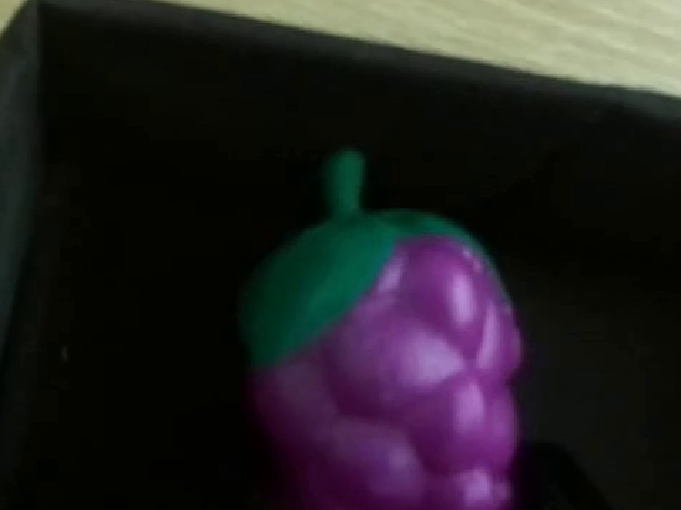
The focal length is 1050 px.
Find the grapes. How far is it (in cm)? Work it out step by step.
Position in the image: (398, 395)
Opposite edges: (259, 422), (518, 430)
Size in pixels = sqrt((518 - 259)^2 + (430 - 422)^2) = 259 px
Physical size ≈ 3.8 cm
Depth = focal length * physical size / size in pixels = 1050 * 3.8 / 259 = 15.4 cm
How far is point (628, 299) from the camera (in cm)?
20.1
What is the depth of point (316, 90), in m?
0.147
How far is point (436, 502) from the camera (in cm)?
14.9
